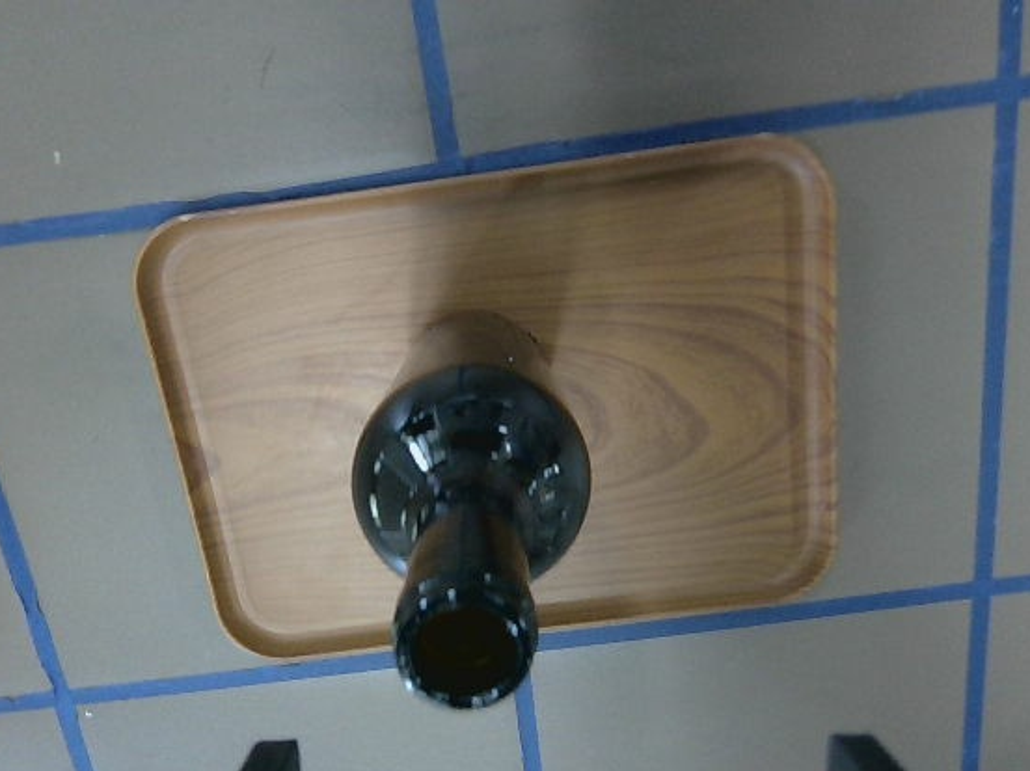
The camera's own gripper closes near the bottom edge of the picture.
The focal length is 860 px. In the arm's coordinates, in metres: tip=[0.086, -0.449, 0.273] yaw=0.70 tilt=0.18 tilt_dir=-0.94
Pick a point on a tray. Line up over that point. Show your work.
Tray: at (669, 270)
Where the gripper would land: (537, 558)
Gap right in the picture: about 0.070 m
Gap up in the picture: about 0.066 m
Picture right, in the arm's axes = (cos(yaw), sin(yaw)) = (cos(0.70), sin(0.70)) = (0.765, 0.644)
Picture up, in the arm's axes = (-sin(yaw), cos(yaw)) = (-0.644, 0.765)
Move = gap right * picture right + gap up * picture up = 0.070 * (0.765, 0.644) + 0.066 * (-0.644, 0.765) = (0.011, 0.096) m
Goal = tip + move = (0.086, -0.449) + (0.011, 0.096) = (0.097, -0.353) m
Length of the move = sqrt(0.011^2 + 0.096^2) = 0.097 m
Lined up to begin with (within 0.02 m)? 0.097 >= 0.02, so no
